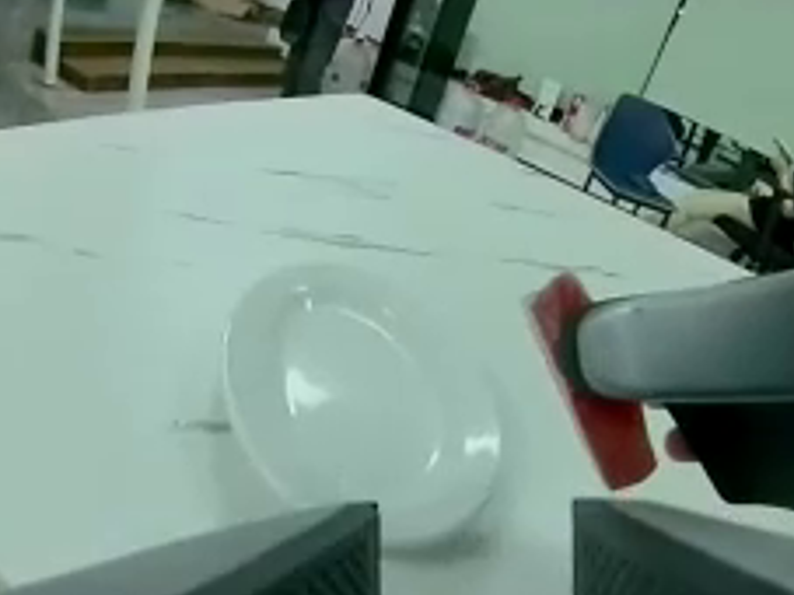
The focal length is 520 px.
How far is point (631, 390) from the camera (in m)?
0.123
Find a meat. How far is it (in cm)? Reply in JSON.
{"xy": [613, 442], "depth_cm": 13.0}
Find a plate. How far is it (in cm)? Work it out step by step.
Pixel: (358, 411)
Edges: (225, 348), (505, 458)
Size in pixels = sqrt((505 - 225)**2 + (458 - 348)**2) = 301 px
True size ~ 13.5 cm
Distance = focal length * true size / size in pixels = 520 * 13.5 / 301 = 23.3 cm
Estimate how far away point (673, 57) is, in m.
3.201
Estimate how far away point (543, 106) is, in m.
3.569
